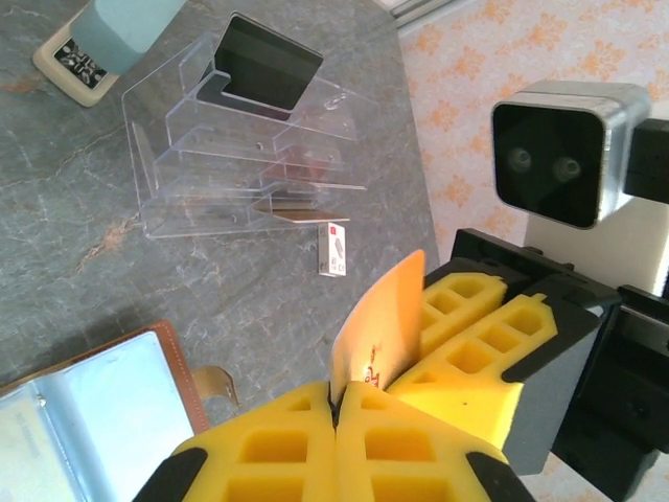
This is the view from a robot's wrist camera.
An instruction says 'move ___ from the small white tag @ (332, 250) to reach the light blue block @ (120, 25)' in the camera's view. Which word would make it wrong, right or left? right
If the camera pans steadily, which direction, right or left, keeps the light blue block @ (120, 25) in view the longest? left
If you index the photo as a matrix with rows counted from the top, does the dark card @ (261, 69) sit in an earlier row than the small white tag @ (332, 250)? yes
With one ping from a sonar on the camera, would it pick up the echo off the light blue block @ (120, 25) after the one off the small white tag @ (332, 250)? no
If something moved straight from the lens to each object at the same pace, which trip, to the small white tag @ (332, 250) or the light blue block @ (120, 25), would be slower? the small white tag
